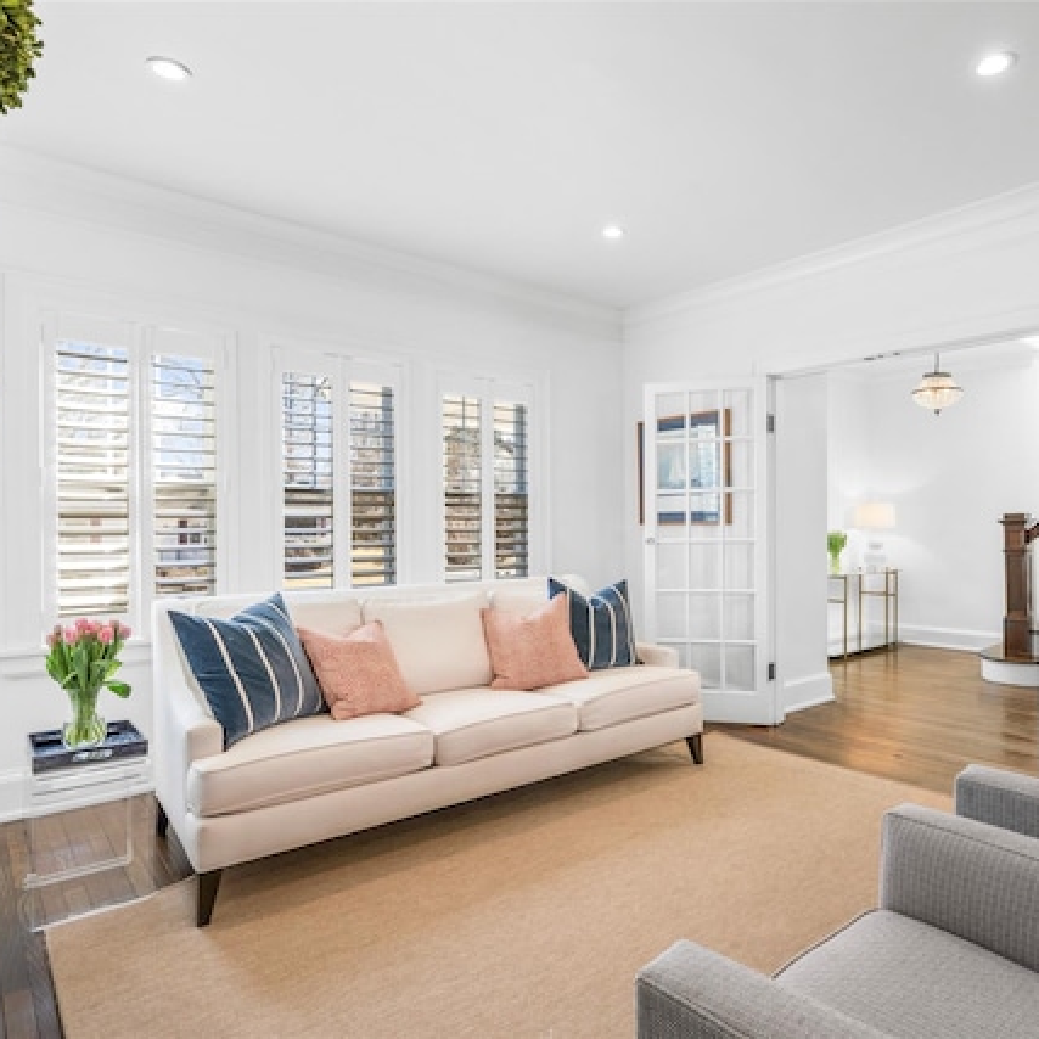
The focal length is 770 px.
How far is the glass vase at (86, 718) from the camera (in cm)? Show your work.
Endpoints: (83, 688), (83, 747)
Real size: about 20.5 cm
Apparent size = 747 - 688 = 59 px
Depth = focal length * real size / apparent size = 770 * 20.5 / 59 = 267.5 cm
